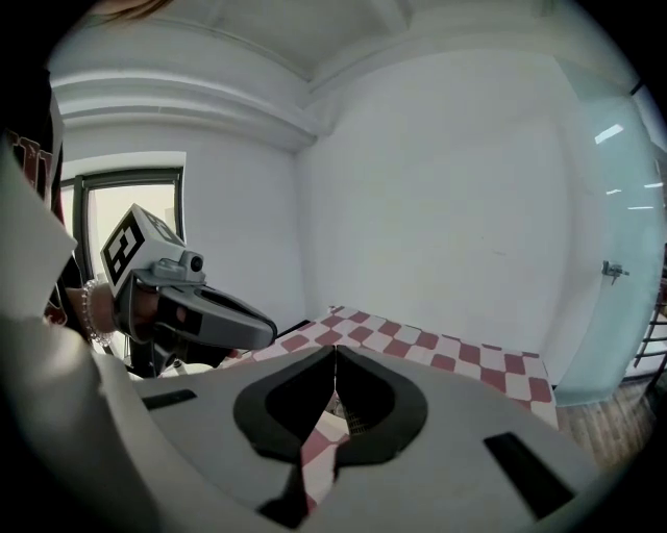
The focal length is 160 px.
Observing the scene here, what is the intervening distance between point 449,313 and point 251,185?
6.129 ft

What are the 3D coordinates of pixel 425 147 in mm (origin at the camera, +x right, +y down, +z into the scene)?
(584, -770, 787)

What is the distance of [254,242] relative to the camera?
130.5 centimetres

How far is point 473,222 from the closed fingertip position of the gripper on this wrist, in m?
1.082

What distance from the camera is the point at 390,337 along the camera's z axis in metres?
0.488

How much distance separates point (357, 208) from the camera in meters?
1.189

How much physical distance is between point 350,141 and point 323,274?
1237 mm

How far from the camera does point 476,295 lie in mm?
781

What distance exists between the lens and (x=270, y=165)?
1.317 meters

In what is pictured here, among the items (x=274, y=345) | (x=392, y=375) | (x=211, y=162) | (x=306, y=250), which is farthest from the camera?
(x=306, y=250)

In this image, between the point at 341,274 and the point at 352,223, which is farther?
the point at 341,274

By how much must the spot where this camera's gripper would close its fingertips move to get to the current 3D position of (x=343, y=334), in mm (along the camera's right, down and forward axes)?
(36, 189, 421)

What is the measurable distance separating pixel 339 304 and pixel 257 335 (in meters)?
1.432

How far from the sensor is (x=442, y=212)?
83.6 cm

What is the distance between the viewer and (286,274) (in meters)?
1.605

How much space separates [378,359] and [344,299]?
140.6 centimetres

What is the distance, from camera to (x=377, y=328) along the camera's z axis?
1.806ft

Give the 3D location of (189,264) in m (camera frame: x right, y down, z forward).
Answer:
(-0.160, -0.001, 0.136)

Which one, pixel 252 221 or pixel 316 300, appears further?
pixel 316 300

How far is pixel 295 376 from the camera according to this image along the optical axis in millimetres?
62

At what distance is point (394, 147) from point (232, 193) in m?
1.292

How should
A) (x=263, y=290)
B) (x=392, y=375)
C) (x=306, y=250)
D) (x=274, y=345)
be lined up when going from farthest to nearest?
(x=306, y=250)
(x=263, y=290)
(x=274, y=345)
(x=392, y=375)

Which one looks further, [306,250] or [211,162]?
[306,250]

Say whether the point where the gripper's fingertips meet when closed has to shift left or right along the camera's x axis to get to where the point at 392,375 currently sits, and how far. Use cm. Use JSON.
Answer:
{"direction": "right", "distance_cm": 3.2}

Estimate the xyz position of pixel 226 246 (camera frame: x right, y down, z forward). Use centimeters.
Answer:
(-87.3, -16.2, 111.2)

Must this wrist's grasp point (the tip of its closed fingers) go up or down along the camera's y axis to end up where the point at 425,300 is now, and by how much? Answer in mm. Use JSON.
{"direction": "down", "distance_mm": 187}

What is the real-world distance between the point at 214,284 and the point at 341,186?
4.284 ft
